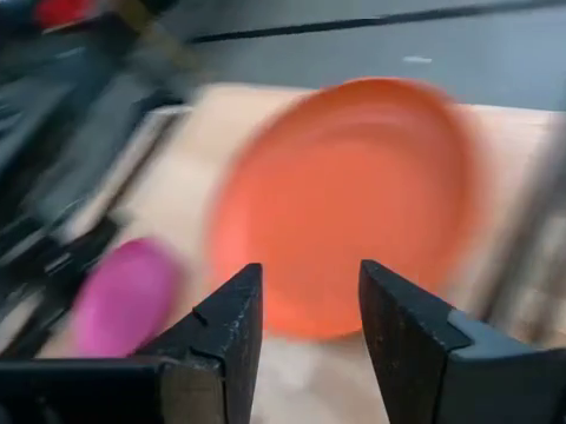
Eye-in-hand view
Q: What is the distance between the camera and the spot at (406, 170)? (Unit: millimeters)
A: Relative to the camera, the spot at (406, 170) sits at a depth of 271 mm.
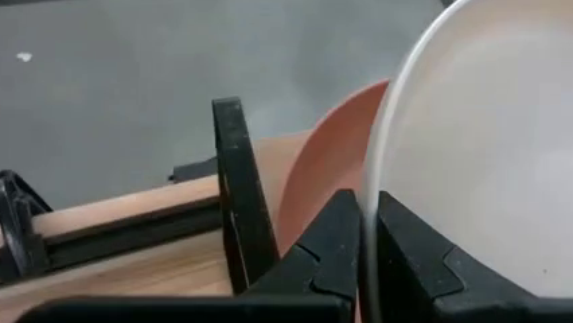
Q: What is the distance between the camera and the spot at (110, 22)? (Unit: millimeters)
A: Relative to the camera, the spot at (110, 22) sits at a depth of 1573 mm.
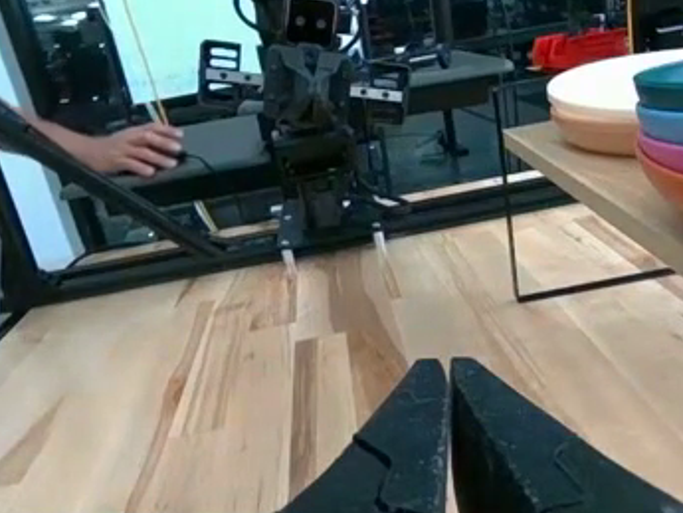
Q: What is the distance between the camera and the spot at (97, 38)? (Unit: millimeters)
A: Relative to the camera, the spot at (97, 38) sits at a depth of 3470 mm.
